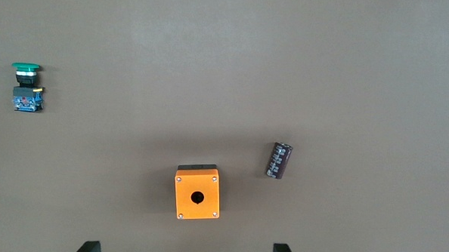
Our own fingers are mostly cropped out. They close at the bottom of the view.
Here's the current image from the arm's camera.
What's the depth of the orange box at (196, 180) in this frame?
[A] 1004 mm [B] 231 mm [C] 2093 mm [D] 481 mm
D
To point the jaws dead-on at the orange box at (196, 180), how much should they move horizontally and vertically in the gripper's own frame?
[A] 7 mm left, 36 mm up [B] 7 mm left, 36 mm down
B
